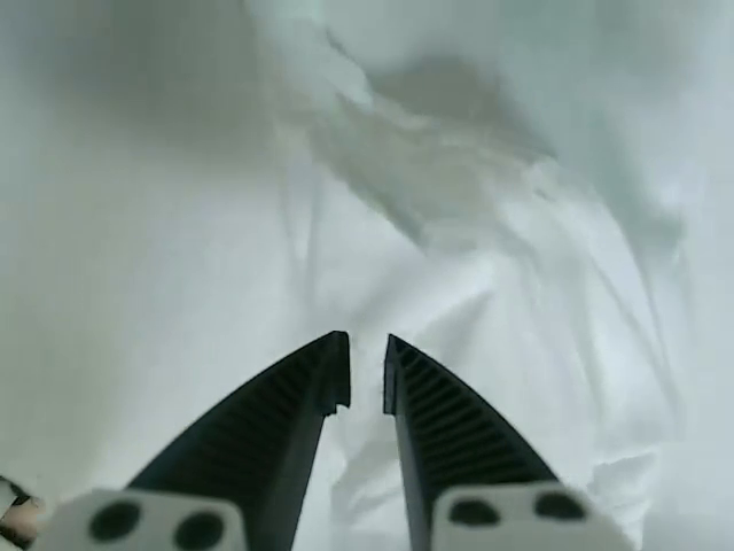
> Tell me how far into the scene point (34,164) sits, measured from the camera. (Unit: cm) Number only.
15.3
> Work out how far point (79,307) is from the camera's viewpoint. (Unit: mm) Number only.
175
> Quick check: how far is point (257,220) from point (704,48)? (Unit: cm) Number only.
13.0
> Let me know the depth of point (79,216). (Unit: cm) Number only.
16.0
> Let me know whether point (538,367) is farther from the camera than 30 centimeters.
No
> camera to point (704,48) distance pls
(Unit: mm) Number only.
131
